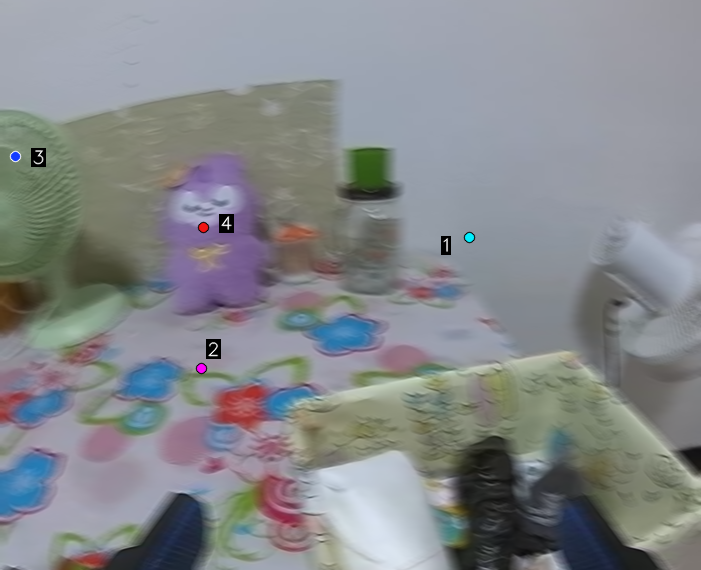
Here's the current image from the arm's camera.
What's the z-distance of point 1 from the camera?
77.3 cm
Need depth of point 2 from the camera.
48.7 cm
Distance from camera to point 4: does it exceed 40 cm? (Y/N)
Y
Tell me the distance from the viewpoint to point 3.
43.0 cm
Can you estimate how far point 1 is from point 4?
42.2 cm
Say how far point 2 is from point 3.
33.5 cm
